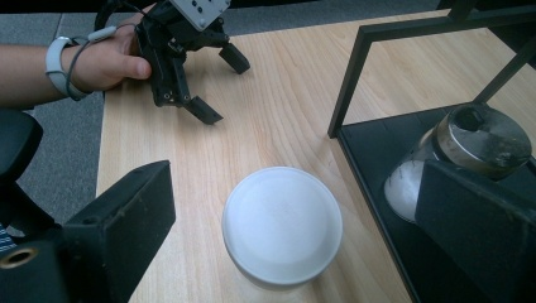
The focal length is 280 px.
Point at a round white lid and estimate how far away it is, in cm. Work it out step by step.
Pixel: (282, 224)
Opposite edges: (223, 226), (341, 226)
Size in the image = 341 - 223 = 118 px
Physical size ≈ 5.4 cm
Depth = focal length * physical size / size in the image = 280 * 5.4 / 118 = 12.8 cm
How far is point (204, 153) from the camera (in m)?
0.302
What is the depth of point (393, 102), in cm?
35.1
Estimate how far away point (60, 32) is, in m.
1.324
